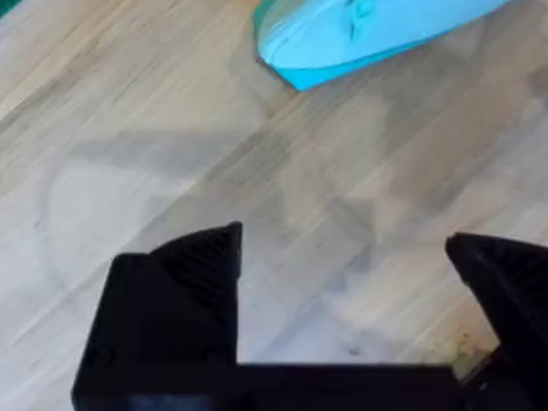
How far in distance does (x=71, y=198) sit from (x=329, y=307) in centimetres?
23.3

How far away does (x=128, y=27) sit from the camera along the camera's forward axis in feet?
1.192

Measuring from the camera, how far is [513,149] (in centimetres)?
42.2

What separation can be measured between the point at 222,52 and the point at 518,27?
10.20 inches

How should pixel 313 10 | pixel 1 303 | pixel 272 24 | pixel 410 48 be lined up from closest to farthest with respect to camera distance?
1. pixel 313 10
2. pixel 272 24
3. pixel 1 303
4. pixel 410 48

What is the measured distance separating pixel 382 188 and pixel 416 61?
112mm

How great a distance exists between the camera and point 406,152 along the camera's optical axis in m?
0.407

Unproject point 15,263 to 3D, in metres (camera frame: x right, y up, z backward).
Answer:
(-0.207, -0.046, -0.357)

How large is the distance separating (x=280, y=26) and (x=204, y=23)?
0.272ft

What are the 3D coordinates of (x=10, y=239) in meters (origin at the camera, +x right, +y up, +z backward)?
(-0.210, -0.027, -0.356)

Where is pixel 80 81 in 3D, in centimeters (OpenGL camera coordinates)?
(-15.4, 9.9, -35.9)

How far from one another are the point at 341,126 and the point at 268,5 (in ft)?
0.376

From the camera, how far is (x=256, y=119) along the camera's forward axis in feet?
1.259

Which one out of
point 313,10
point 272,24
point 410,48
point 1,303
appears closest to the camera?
point 313,10

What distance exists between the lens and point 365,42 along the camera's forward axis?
13.96 inches

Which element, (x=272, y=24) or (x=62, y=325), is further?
(x=62, y=325)

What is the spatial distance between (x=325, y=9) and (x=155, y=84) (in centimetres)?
14.8

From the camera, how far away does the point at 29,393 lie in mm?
363

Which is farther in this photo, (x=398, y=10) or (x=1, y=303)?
(x=1, y=303)

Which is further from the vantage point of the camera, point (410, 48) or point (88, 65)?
point (410, 48)

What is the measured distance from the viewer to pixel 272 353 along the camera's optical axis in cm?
39.5

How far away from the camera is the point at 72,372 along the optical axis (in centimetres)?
36.8

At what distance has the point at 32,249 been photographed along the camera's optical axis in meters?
0.359
